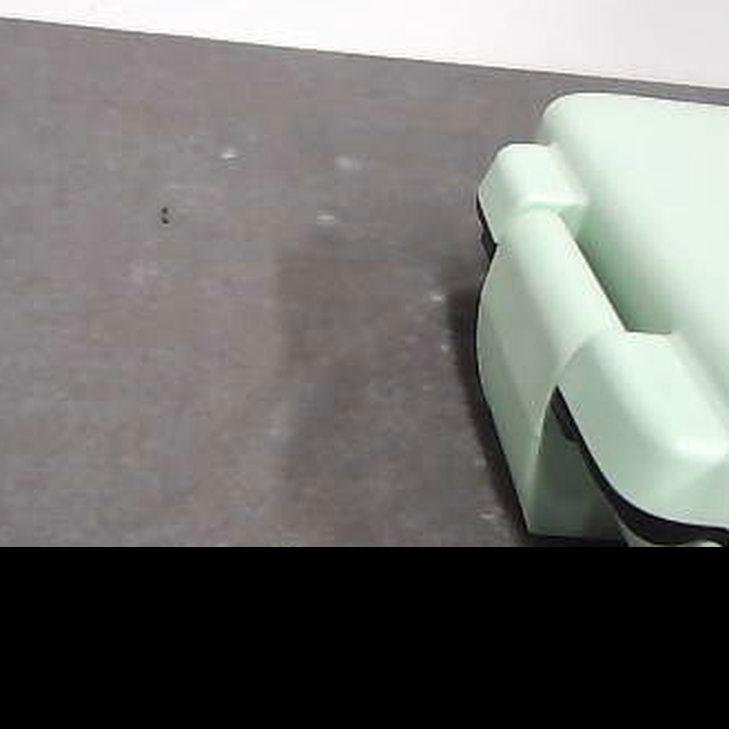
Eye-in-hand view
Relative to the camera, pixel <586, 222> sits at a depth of 13.3 inches.
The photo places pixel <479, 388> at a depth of 14.9 inches.
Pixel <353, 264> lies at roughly 17.6 inches from the camera.
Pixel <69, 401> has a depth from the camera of 13.0 inches.
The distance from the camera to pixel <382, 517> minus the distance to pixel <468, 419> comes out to -2.0 inches.
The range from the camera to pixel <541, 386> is 11.4 inches.
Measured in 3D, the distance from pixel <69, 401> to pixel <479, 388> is 5.9 inches.
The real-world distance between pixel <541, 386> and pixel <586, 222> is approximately 2.8 inches.
